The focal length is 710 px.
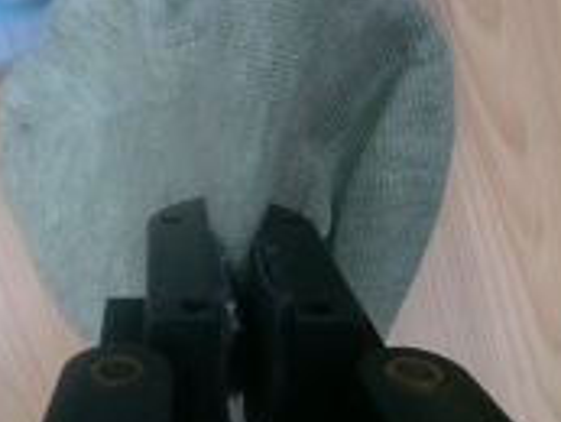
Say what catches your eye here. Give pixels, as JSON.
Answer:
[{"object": "green sock", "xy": [231, 118]}]

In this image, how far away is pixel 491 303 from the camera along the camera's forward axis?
0.30 meters

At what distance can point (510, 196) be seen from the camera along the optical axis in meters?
0.30

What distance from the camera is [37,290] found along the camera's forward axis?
25.0 centimetres

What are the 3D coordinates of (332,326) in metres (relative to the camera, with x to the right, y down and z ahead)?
(0.005, 0.012, 0.078)

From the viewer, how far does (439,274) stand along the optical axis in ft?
0.97

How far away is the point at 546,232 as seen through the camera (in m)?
0.31

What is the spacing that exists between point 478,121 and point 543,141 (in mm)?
29

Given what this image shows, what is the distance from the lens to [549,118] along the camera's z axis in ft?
1.00

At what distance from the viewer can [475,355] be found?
0.30 meters

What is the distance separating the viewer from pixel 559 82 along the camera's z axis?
307 mm

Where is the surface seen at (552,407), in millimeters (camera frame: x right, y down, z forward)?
(110, 82, 314)
